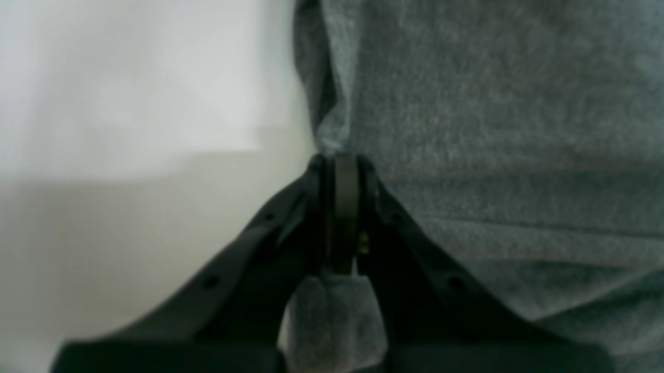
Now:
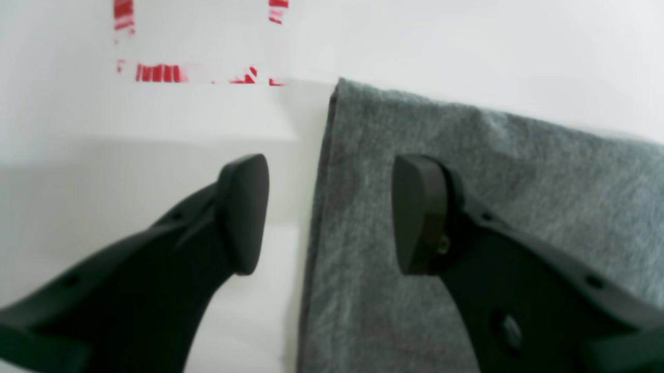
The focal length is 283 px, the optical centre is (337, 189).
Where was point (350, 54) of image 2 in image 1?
out of view
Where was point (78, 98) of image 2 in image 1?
out of view
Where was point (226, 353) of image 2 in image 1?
[247, 127]
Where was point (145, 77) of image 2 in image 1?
out of view
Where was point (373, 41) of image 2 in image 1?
out of view
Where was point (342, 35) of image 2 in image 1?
out of view
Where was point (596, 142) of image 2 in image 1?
out of view
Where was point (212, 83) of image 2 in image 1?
out of view
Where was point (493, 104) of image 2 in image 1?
out of view
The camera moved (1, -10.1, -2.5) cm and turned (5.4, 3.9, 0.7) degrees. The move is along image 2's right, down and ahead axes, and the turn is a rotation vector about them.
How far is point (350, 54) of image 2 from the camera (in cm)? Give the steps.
Same point in image 1: out of view, so can't triangulate
Depth ~ 13.9 cm
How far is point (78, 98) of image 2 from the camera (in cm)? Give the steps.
Same point in image 1: out of view, so can't triangulate
Depth ~ 13.8 cm
